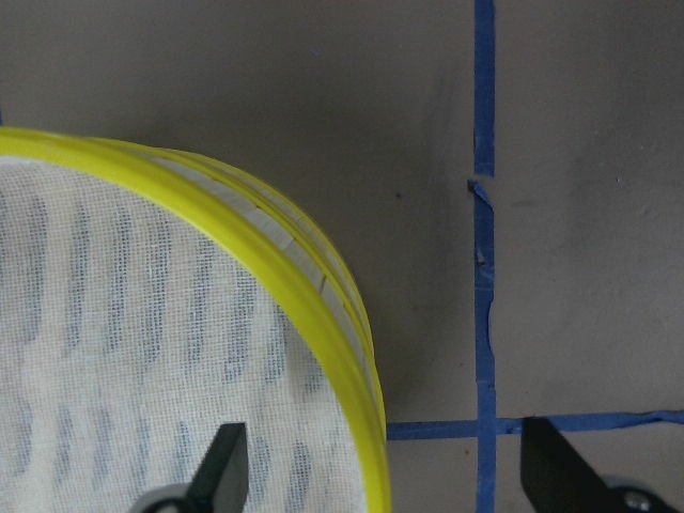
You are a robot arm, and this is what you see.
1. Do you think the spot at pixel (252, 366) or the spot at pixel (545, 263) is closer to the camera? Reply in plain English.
That's the spot at pixel (252, 366).
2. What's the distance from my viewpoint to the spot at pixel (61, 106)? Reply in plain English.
Depth: 24.0 cm.
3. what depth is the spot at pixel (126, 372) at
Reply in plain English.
Somewhere near 17.3 cm.
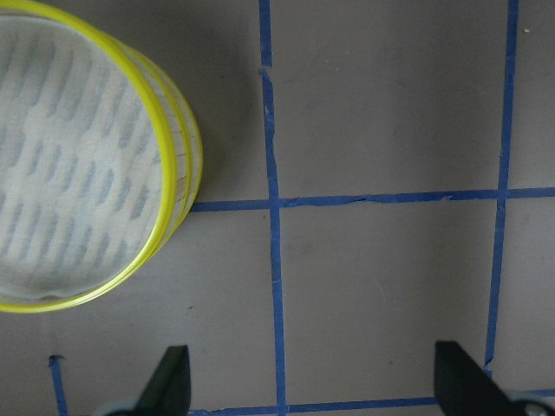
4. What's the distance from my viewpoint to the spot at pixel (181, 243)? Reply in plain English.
Depth: 41.3 cm.
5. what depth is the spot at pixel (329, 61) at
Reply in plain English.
Somewhere near 38.6 cm.
